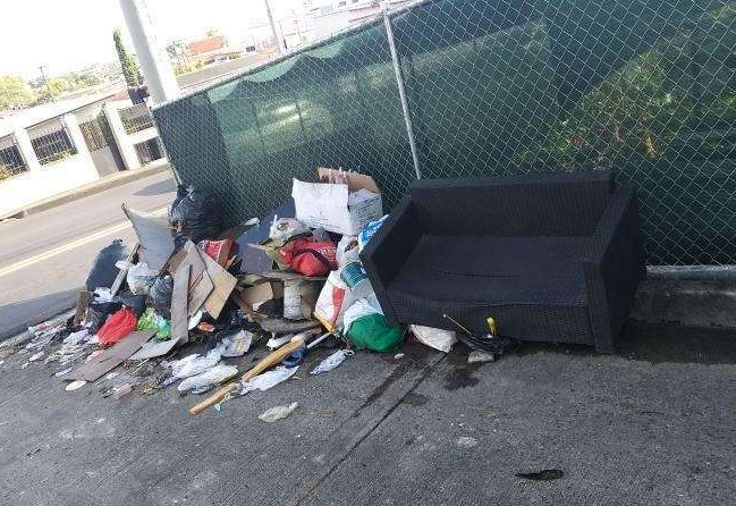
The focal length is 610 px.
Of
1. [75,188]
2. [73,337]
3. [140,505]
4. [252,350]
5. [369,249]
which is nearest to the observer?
[140,505]

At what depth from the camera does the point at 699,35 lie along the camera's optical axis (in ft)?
10.3

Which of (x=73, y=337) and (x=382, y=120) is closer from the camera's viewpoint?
(x=382, y=120)

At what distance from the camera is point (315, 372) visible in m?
4.01

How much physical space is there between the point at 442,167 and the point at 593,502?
8.70 ft

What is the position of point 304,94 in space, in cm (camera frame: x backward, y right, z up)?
(-522, -55, 136)

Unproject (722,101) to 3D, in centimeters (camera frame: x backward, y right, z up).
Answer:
(-320, 185, 79)

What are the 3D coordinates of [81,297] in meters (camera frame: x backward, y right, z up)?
(-6.48, -3.08, -0.48)

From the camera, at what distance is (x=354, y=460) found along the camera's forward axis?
303 centimetres

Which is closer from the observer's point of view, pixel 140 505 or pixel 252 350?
pixel 140 505

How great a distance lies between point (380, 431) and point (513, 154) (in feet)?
6.56

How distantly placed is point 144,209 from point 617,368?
40.8 ft

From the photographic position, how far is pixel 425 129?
443cm

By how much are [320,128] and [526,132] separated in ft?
6.54

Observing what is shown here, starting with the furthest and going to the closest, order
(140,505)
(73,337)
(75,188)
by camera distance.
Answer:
(75,188) > (73,337) > (140,505)

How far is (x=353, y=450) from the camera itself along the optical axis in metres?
3.11

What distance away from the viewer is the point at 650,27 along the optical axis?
10.7ft

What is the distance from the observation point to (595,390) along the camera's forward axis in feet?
10.00

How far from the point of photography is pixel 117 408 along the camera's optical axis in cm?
439

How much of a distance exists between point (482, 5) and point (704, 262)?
2046mm

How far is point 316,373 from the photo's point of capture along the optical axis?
4007 millimetres

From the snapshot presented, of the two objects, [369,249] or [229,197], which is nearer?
[369,249]

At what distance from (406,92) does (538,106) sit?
1.01 m
